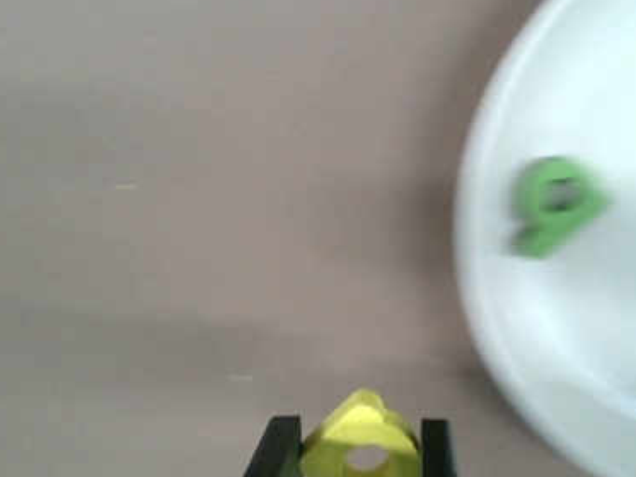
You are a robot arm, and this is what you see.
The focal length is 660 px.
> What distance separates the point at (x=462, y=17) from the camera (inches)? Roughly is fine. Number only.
8
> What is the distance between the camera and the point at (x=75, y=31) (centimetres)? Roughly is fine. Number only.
22
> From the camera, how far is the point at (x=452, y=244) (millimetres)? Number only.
218
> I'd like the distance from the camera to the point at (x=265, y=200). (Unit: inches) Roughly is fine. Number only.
9
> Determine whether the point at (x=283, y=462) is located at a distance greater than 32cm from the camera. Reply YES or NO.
NO.
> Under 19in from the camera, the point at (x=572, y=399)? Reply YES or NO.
YES.
